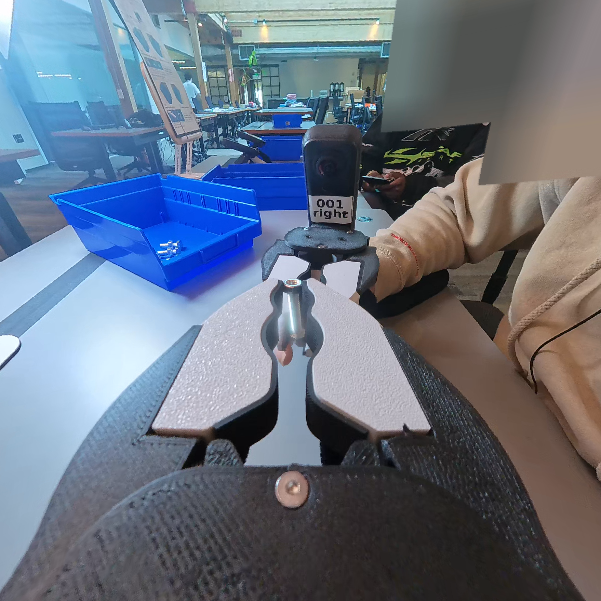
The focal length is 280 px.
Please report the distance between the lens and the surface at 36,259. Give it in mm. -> 491 mm
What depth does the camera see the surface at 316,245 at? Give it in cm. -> 23.0 cm
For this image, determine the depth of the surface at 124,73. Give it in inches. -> 161.9 in
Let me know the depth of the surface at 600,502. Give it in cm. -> 19.6 cm
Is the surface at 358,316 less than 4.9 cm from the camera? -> No
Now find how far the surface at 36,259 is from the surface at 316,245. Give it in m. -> 0.563 m
